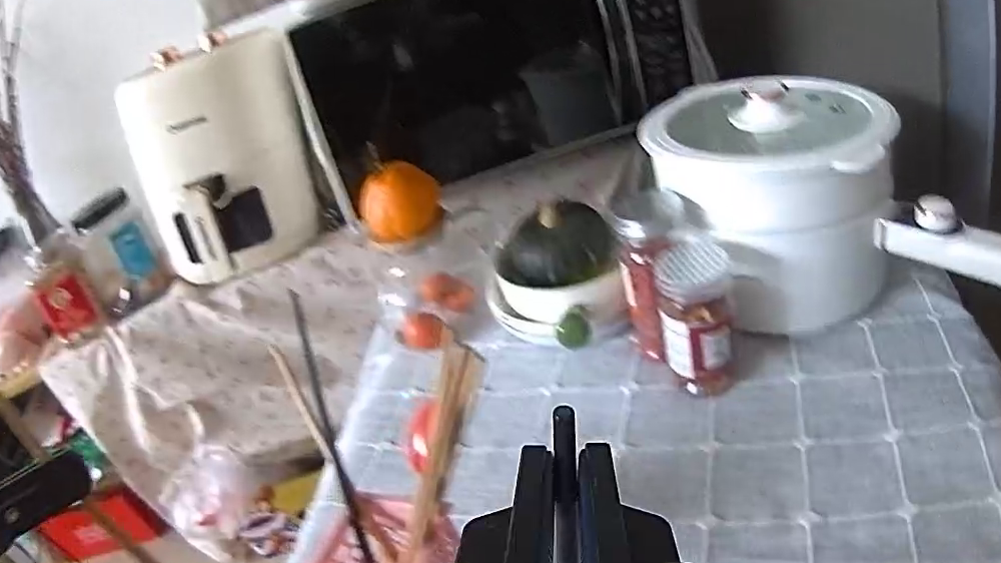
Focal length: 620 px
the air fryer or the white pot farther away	the air fryer
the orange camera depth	55.9 cm
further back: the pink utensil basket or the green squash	the green squash
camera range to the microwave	64.9 cm
